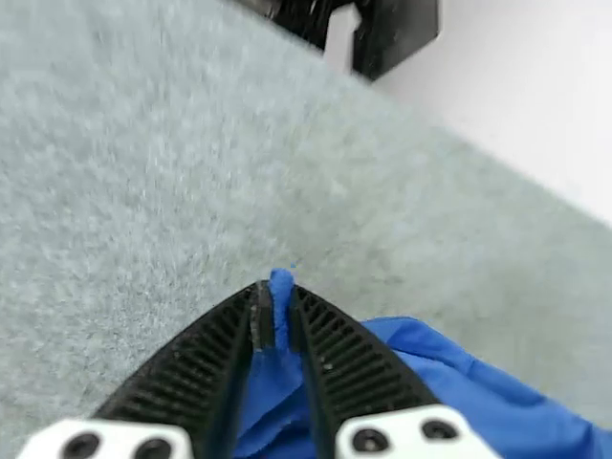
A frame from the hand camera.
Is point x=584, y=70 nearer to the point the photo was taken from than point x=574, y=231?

No.

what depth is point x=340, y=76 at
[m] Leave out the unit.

0.367

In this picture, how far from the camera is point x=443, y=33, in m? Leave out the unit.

0.800

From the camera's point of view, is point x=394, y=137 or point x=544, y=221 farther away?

point x=544, y=221

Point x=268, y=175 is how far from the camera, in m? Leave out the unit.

0.314

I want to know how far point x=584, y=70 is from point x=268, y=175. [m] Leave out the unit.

0.514

